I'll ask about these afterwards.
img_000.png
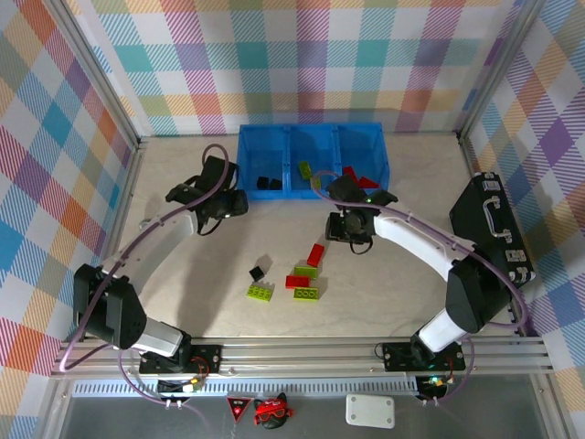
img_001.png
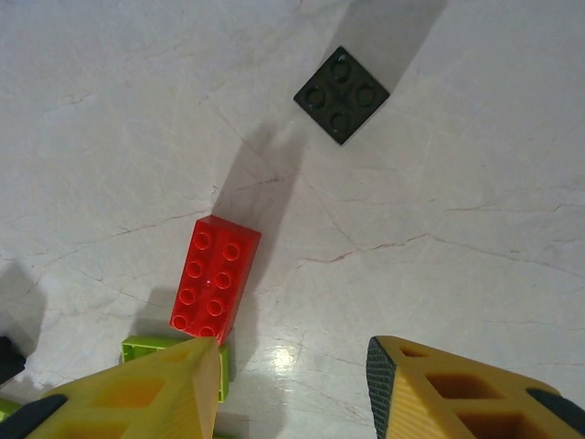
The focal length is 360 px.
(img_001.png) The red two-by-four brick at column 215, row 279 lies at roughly eighteen centimetres from the camera.
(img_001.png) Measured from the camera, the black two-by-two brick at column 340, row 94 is sixteen centimetres away.
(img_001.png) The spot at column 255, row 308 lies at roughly twenty-one centimetres from the camera.
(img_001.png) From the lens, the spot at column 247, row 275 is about twenty centimetres away.
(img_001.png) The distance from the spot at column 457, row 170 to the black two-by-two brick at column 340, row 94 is seven centimetres.
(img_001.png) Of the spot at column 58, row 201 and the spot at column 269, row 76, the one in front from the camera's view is the spot at column 269, row 76.
